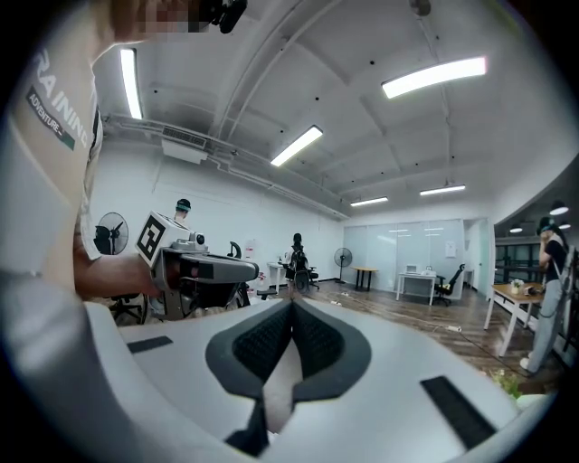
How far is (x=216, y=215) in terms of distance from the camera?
3038 millimetres

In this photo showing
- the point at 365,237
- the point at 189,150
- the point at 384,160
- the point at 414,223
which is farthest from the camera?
the point at 365,237

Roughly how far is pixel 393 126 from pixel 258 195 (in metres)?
3.717

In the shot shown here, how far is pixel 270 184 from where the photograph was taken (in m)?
3.399

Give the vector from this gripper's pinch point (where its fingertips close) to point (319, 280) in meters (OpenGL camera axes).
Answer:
(1.065, -1.850, -4.972)

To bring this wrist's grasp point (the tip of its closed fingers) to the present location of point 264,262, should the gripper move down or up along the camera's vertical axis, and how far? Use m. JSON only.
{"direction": "down", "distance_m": 0.805}

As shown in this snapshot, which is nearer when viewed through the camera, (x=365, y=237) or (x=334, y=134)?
(x=334, y=134)

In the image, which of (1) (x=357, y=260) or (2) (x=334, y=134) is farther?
(1) (x=357, y=260)

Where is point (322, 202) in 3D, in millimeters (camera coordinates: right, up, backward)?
(1110, 1105, -4924)

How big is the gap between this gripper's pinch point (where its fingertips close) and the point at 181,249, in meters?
0.161

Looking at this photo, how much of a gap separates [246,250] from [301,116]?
130.29 inches

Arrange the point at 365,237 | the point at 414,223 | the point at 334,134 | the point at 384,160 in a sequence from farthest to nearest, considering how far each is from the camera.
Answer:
the point at 365,237 > the point at 414,223 > the point at 384,160 > the point at 334,134

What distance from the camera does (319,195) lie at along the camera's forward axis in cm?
488.0

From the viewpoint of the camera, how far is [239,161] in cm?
312.0

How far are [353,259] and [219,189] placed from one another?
532.3 centimetres

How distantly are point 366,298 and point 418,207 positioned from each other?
350.0 cm

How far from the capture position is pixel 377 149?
2814 millimetres

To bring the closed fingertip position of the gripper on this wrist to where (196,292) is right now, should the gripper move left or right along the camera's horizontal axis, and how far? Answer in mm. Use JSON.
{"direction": "left", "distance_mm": 130}

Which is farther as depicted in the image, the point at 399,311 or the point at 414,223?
the point at 414,223

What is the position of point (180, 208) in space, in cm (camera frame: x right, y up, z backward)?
(-129.9, 27.3, -131.1)

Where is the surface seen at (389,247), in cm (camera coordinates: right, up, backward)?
(344.3, -54.9, -424.5)

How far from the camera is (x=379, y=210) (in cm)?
478.2

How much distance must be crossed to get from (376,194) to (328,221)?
2.198 meters

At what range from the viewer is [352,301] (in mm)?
3157

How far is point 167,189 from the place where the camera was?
2.357 metres

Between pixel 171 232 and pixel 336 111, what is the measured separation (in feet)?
10.296

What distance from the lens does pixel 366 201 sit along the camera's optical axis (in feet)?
13.264
